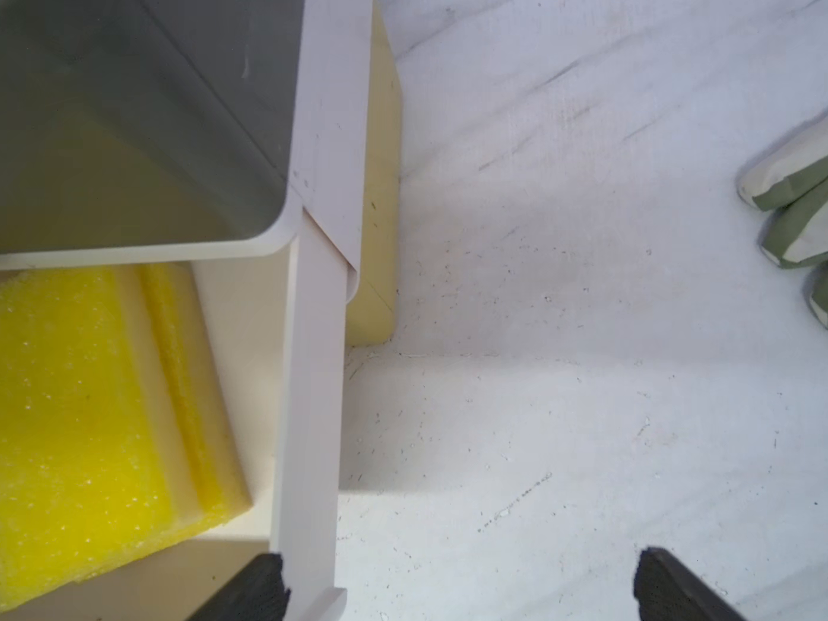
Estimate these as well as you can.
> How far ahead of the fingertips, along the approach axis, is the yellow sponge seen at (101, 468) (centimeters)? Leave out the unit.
4.8
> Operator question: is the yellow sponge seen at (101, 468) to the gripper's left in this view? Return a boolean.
true
